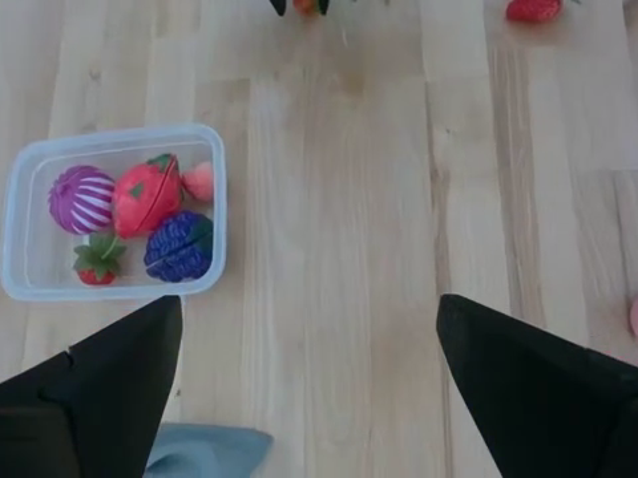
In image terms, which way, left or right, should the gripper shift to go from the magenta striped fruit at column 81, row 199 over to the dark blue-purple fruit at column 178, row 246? Right
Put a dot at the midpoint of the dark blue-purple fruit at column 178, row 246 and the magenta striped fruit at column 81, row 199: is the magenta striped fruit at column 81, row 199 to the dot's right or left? Left
